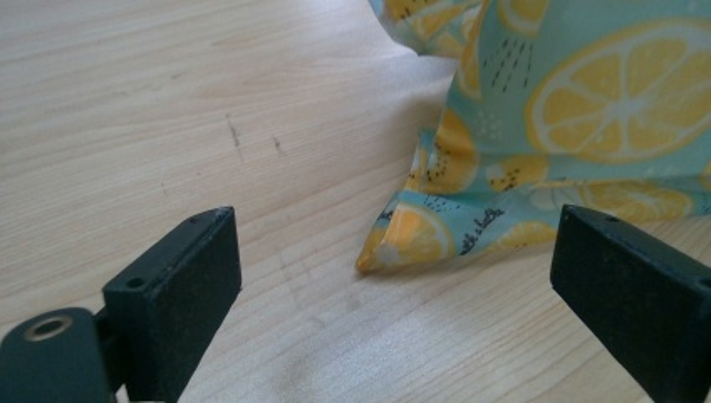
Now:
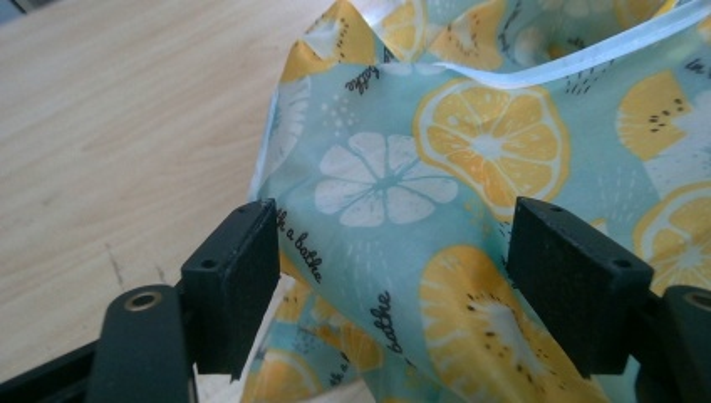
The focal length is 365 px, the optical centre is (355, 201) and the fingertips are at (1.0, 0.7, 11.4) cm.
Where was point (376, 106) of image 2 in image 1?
out of view
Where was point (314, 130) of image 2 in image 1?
out of view
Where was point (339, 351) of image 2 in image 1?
[472, 217]
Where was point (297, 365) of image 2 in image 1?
[430, 218]
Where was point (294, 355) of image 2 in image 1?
[426, 210]
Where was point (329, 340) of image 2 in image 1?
[463, 204]
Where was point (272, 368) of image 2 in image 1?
[404, 216]
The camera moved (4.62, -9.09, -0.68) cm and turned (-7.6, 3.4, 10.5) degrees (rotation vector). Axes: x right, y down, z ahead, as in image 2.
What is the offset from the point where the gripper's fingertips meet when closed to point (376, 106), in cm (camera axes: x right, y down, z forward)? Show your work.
Match in image 1: out of view, so can't triangulate
Estimated depth ≈ 13.6 cm
Right of the camera = (x - centre x) * depth / focal length = (376 - 355) * 13.6 / 365 = 0.8 cm
Down from the camera = (y - centre y) * depth / focal length = (106 - 201) * 13.6 / 365 = -3.5 cm
Offset = (right, down, depth) - fingertips = (0.8, -3.5, 13.6) - (1.0, 0.7, 11.4) = (-0.2, -4.2, 2.2) cm
Between the fingers? no
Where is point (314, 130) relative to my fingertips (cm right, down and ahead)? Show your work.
Match in image 1: out of view, so can't triangulate
Estimated depth ≈ 12.7 cm
Right of the camera = (x - centre x) * depth / focal length = (314 - 355) * 12.7 / 365 = -1.4 cm
Down from the camera = (y - centre y) * depth / focal length = (130 - 201) * 12.7 / 365 = -2.5 cm
Offset = (right, down, depth) - fingertips = (-1.4, -2.5, 12.7) - (1.0, 0.7, 11.4) = (-2.4, -3.2, 1.3) cm
Between the fingers? no
